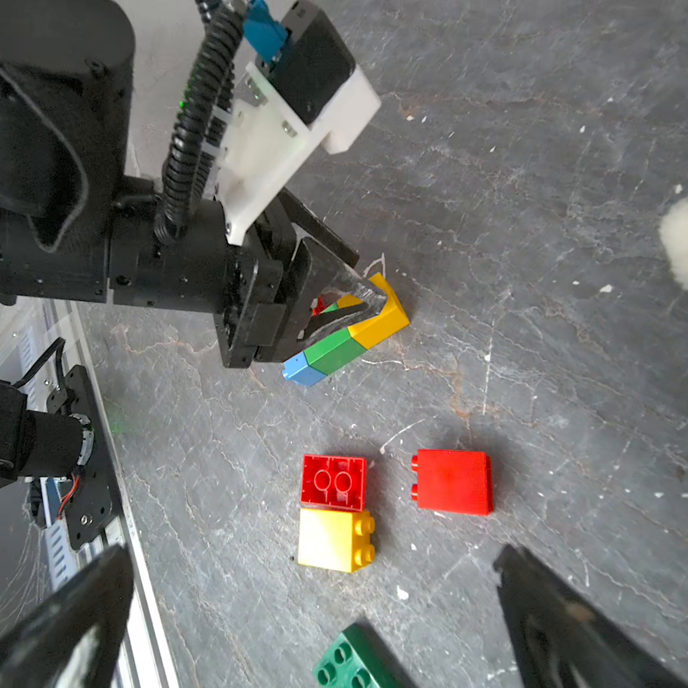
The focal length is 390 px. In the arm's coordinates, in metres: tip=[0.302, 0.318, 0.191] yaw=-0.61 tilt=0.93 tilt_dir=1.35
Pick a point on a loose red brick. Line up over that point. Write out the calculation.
Loose red brick: at (452, 482)
Where the gripper would land: (450, 531)
Offset right in the image ≈ 0.010 m
Offset up in the image ≈ 0.025 m
Image right, in the arm's axes = (cos(yaw), sin(yaw)) = (cos(-0.61), sin(-0.61)) = (0.820, -0.573)
Image up, in the arm's axes = (-sin(yaw), cos(yaw)) = (0.573, 0.820)
Move = offset right · image right + offset up · image up = 0.010 · (0.820, -0.573) + 0.025 · (0.573, 0.820) = (0.023, 0.015) m
Goal = tip + move = (0.302, 0.318) + (0.023, 0.015) = (0.325, 0.333) m
Distance to move = √(0.023² + 0.015²) = 0.027 m
Lined up before the move (within 0.02 m)? 0.027 ≥ 0.02, so no
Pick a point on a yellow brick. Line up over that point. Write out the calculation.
Yellow brick: at (331, 539)
Where the gripper would land: (450, 531)
Offset right in the image ≈ -0.068 m
Offset up in the image ≈ -0.005 m
Image right, in the arm's axes = (cos(yaw), sin(yaw)) = (cos(-0.61), sin(-0.61)) = (0.820, -0.573)
Image up, in the arm's axes = (-sin(yaw), cos(yaw)) = (0.573, 0.820)
Move = offset right · image right + offset up · image up = -0.068 · (0.820, -0.573) + (-0.005) · (0.573, 0.820) = (-0.059, 0.035) m
Goal = tip + move = (0.302, 0.318) + (-0.059, 0.035) = (0.243, 0.353) m
Distance to move = √((-0.059)² + 0.035²) = 0.069 m
Lined up before the move (within 0.02 m)? 0.069 ≥ 0.02, so no
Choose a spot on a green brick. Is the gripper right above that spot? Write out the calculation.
Green brick: at (348, 660)
Where the gripper would land: (450, 531)
Offset right in the image ≈ -0.063 m
Offset up in the image ≈ -0.067 m
Image right, in the arm's axes = (cos(yaw), sin(yaw)) = (cos(-0.61), sin(-0.61)) = (0.820, -0.573)
Image up, in the arm's axes = (-sin(yaw), cos(yaw)) = (0.573, 0.820)
Move = offset right · image right + offset up · image up = -0.063 · (0.820, -0.573) + (-0.067) · (0.573, 0.820) = (-0.090, -0.019) m
Goal = tip + move = (0.302, 0.318) + (-0.090, -0.019) = (0.212, 0.299) m
Distance to move = √((-0.090)² + (-0.019)²) = 0.092 m
Lined up (within 0.02 m)? 0.092 ≥ 0.02, so no
